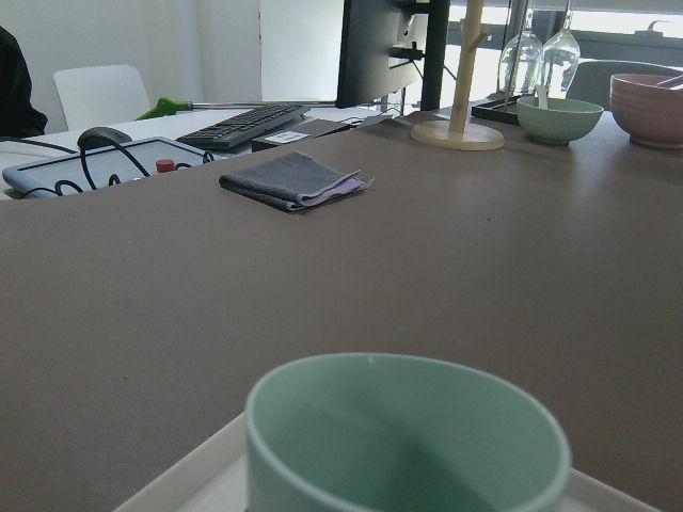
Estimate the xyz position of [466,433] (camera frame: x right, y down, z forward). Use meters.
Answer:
(0.038, 0.053, 0.150)

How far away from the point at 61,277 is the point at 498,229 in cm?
38.2

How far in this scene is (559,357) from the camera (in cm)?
31.0

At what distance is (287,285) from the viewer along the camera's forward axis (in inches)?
14.74

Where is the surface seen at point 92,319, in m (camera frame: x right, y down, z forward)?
(-0.164, 0.040, 0.325)

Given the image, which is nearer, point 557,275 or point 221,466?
point 221,466

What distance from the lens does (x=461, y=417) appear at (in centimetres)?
15.1

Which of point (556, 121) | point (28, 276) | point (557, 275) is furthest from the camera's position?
point (556, 121)

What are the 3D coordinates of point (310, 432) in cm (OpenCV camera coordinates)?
(-1.0, 5.4, 15.3)

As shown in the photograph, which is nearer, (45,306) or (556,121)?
(45,306)

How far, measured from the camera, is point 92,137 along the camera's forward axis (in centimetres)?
99.7

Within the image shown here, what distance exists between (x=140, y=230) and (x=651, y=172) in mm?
662

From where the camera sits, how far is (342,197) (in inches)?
21.38

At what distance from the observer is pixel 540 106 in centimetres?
83.8

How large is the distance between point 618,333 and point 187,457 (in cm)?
28.4

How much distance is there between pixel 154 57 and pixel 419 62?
1838mm

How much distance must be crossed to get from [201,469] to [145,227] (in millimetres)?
291

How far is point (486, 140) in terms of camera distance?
0.756 metres

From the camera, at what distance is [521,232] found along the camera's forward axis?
48.3 cm

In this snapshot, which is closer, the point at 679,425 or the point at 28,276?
the point at 679,425

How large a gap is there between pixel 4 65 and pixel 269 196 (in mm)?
1157

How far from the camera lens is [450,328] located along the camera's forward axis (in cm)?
33.4

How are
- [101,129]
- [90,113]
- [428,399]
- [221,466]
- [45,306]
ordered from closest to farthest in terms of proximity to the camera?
[428,399], [221,466], [45,306], [101,129], [90,113]
